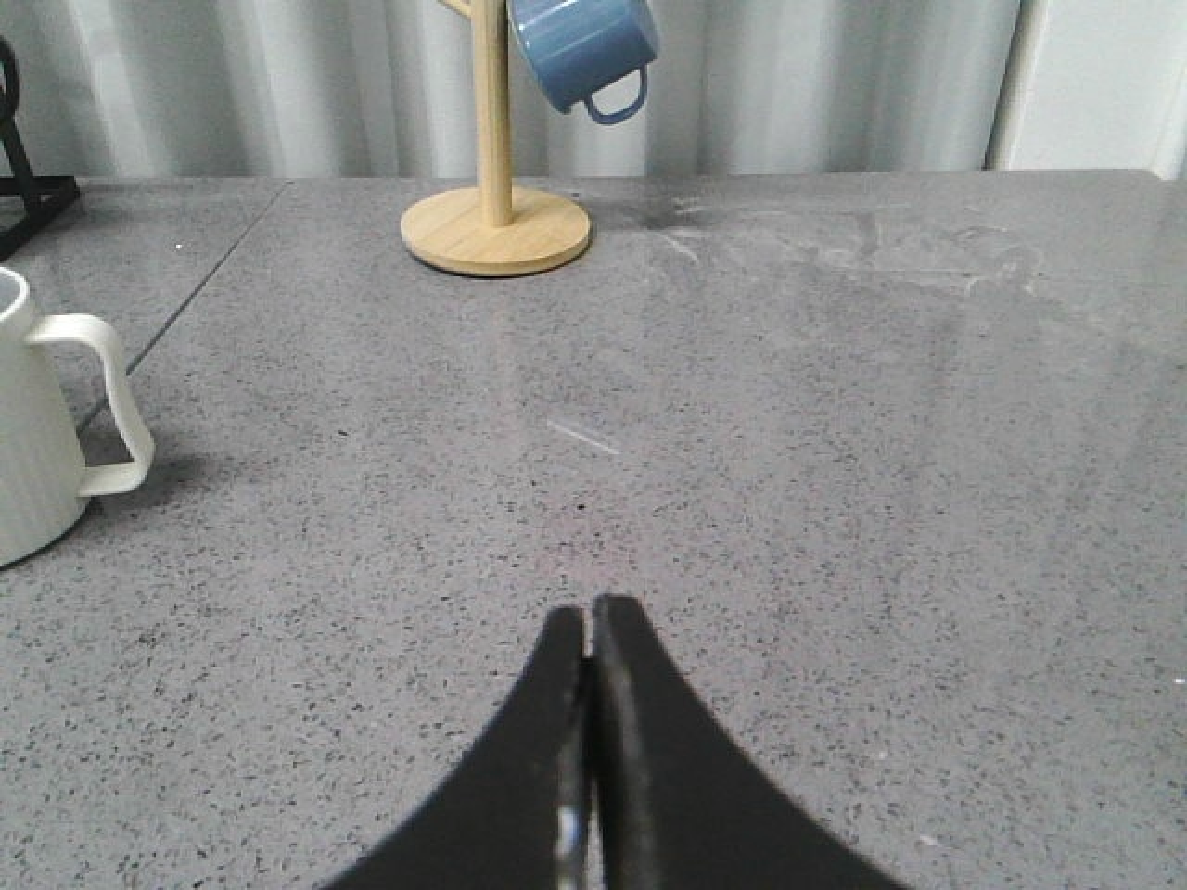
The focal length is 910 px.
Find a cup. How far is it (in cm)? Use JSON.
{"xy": [47, 481], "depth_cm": 35.2}
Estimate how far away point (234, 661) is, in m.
0.312
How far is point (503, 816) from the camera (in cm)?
6.9
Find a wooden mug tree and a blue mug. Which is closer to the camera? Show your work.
Wooden mug tree: at (496, 230), depth ≈ 59.9 cm
Blue mug: at (583, 45), depth ≈ 52.0 cm
Depths: 52.0 < 59.9
Closer to the camera: blue mug
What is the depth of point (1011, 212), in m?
0.655
